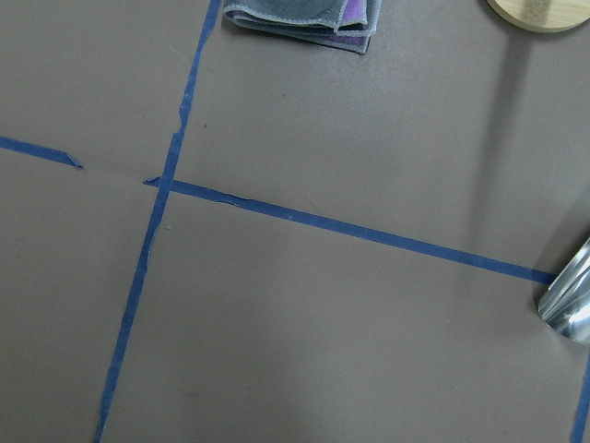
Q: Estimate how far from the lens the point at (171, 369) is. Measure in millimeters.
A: 367 millimeters.
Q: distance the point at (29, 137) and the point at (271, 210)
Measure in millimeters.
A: 223 millimeters.
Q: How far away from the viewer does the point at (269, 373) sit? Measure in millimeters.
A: 368 millimeters.
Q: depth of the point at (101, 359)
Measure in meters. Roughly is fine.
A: 0.37 meters.
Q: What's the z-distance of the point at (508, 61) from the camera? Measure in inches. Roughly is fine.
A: 15 inches.
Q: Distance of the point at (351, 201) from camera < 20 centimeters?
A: No.
